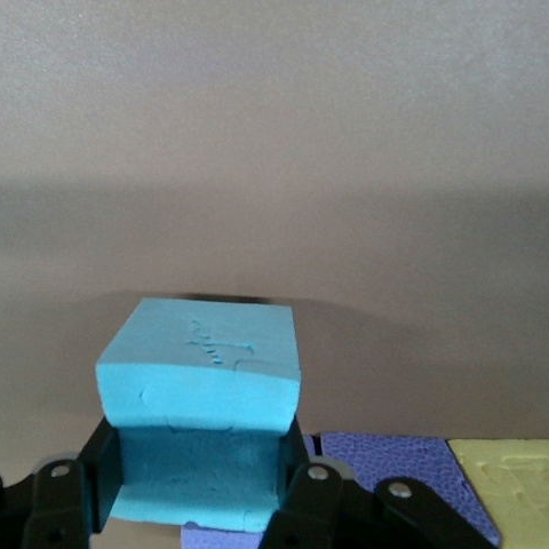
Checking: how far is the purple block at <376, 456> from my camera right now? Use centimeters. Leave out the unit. 20.4
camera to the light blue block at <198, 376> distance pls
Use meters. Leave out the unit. 0.129
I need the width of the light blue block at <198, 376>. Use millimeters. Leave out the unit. 57
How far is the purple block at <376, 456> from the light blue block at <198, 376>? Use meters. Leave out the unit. 0.120
